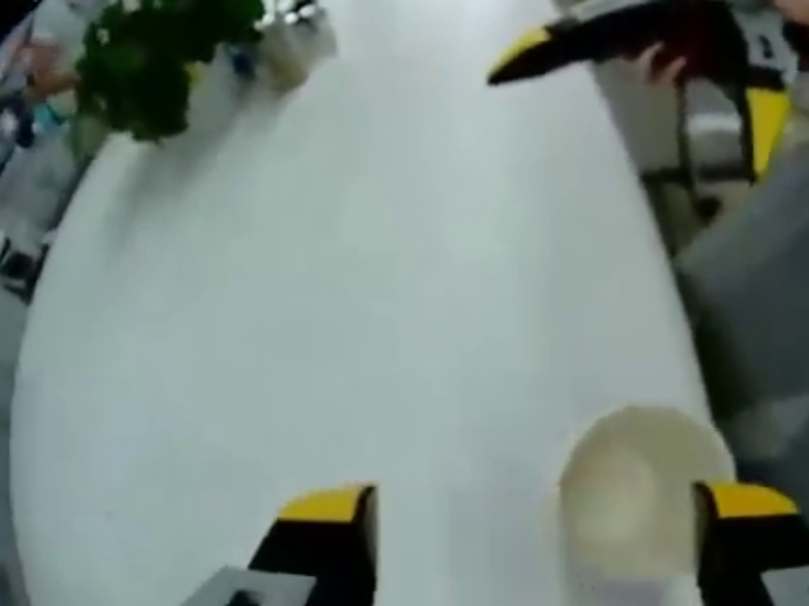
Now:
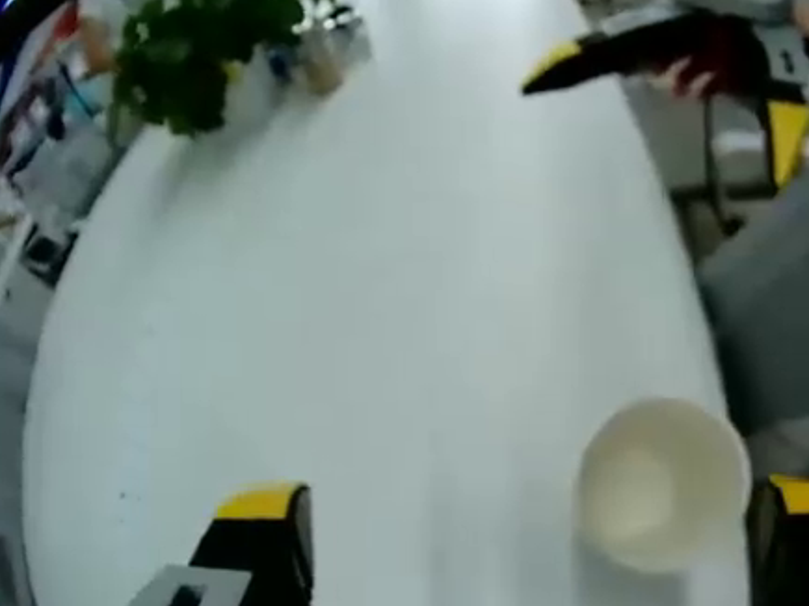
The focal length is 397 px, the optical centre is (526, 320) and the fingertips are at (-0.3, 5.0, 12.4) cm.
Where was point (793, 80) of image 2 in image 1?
[772, 66]
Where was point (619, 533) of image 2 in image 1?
[602, 542]
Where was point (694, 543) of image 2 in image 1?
[676, 551]
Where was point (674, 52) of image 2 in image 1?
[647, 38]
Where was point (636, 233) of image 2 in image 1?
[611, 225]
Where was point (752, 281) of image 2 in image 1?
[730, 268]
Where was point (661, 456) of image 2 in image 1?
[642, 466]
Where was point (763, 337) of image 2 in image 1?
[742, 320]
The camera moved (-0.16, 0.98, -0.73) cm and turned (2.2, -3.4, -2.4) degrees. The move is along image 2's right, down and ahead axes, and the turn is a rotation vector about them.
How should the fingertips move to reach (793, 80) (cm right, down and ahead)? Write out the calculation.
In image 1: (772, 66)
Lens distortion: too large to triangulate
Depth ~ 13.7 cm
Right of the camera ~ 13.3 cm
Down from the camera ~ -11.9 cm
From the fingertips = (right, down, depth) - fingertips = (13.3, -11.9, 13.7) - (-0.3, 5.0, 12.4) = (13.6, -16.9, 1.3) cm
Would closing now pinch that exact spot? no
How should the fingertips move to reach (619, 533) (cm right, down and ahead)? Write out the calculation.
In image 1: (602, 542)
Lens distortion: too large to triangulate
Depth ~ 13.9 cm
Right of the camera ~ 3.7 cm
Down from the camera ~ 8.5 cm
From the fingertips = (right, down, depth) - fingertips = (3.7, 8.5, 13.9) - (-0.3, 5.0, 12.4) = (4.0, 3.5, 1.5) cm
Would closing now pinch that exact spot? no
